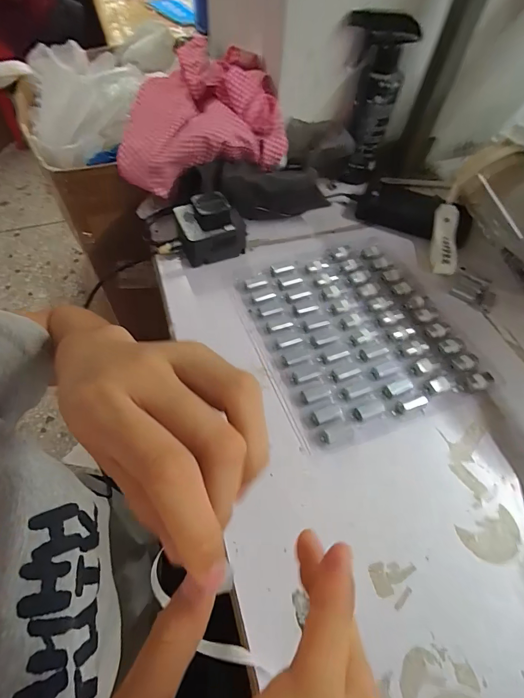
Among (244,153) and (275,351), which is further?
(244,153)

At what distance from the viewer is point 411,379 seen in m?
0.400

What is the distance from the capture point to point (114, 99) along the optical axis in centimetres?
54.9

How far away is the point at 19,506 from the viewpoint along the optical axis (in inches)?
8.42

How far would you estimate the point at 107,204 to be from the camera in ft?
1.730

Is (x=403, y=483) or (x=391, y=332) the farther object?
(x=391, y=332)

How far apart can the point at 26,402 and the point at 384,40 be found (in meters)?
0.585

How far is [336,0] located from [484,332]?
26.64 inches

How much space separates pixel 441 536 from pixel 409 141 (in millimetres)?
573

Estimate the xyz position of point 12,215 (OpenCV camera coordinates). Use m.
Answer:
(-1.164, -0.622, 1.663)

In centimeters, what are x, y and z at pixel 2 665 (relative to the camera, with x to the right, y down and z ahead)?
(-13.1, 16.0, 17.6)

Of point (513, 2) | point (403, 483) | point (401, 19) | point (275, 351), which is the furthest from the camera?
point (513, 2)

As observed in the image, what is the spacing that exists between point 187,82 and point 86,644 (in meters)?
0.668

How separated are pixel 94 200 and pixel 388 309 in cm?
43.2

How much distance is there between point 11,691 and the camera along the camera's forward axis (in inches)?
6.98

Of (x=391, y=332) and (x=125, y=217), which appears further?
(x=125, y=217)

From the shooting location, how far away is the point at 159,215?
0.517 meters

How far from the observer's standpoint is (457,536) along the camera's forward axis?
1.071ft

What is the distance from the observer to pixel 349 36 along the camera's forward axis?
49.6 cm

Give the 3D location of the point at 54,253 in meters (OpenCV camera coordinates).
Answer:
(-0.861, -0.393, 1.486)

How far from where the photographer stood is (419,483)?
34.6 centimetres

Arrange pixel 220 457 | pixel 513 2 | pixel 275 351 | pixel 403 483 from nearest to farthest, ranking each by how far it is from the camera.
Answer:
1. pixel 220 457
2. pixel 403 483
3. pixel 275 351
4. pixel 513 2

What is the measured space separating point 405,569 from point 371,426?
0.400ft
